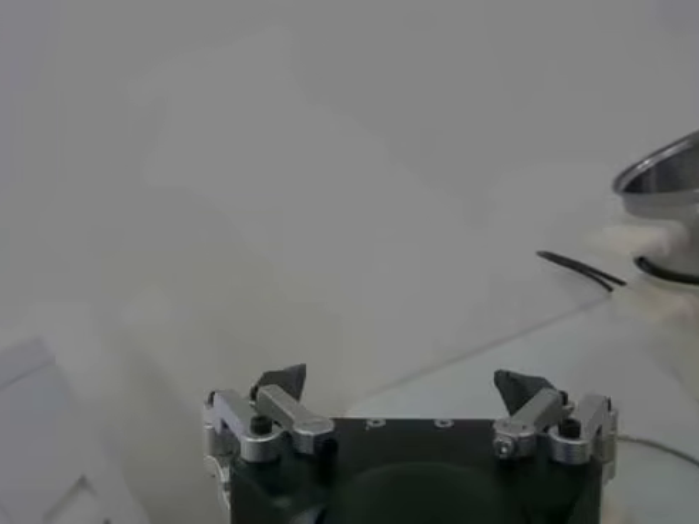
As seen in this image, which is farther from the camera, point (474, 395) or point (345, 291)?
point (345, 291)

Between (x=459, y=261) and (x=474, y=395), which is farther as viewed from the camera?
(x=459, y=261)

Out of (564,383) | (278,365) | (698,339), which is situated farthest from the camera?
(278,365)

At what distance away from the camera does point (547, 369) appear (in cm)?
60.2

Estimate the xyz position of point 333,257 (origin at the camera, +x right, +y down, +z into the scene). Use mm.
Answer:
(-22, -8, 708)

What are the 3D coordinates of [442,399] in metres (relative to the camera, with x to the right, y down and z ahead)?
(0.129, 0.191, 0.644)

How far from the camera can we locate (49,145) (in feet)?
2.313

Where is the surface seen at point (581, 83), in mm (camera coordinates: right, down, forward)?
(323, -249, 631)

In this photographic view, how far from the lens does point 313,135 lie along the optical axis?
0.672 metres

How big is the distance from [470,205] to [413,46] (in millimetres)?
235

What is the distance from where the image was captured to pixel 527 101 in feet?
2.103

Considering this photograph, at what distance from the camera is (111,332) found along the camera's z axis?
0.760 metres

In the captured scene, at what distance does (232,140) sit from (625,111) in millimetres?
560

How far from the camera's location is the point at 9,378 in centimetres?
56.5

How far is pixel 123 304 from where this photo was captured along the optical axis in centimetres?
74.8

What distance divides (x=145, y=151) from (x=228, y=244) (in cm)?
17.6

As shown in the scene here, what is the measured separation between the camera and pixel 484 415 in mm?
570

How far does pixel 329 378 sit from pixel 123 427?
0.360 m

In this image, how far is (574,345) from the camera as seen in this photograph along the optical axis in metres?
0.628

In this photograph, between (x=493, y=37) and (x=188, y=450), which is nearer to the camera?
(x=493, y=37)

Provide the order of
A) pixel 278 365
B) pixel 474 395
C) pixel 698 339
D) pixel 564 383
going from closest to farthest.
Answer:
1. pixel 698 339
2. pixel 564 383
3. pixel 474 395
4. pixel 278 365

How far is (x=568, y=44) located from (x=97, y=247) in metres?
0.744

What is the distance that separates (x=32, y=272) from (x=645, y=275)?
2.724ft
